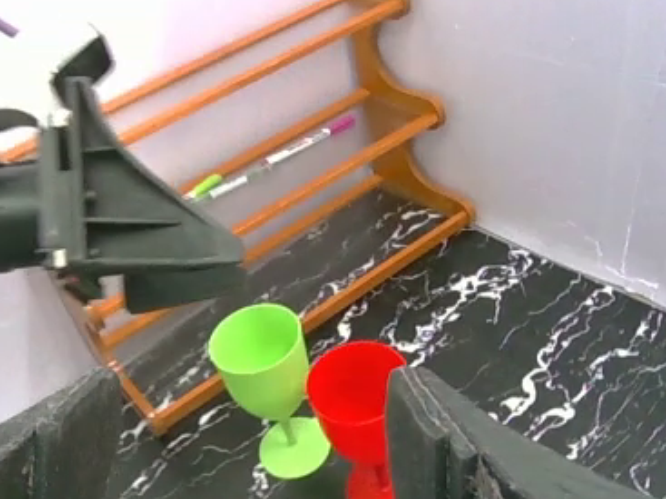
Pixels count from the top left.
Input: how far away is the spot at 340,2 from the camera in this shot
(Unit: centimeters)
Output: 89 centimeters
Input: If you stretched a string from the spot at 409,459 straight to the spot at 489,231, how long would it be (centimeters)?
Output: 82 centimeters
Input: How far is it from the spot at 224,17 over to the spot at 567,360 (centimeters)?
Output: 54 centimeters
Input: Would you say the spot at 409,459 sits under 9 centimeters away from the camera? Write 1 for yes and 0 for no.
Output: 0
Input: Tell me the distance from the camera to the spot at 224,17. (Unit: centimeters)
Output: 83 centimeters
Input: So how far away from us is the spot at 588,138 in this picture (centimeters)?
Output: 77 centimeters
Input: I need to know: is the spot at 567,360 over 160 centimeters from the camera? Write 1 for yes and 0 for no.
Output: 0
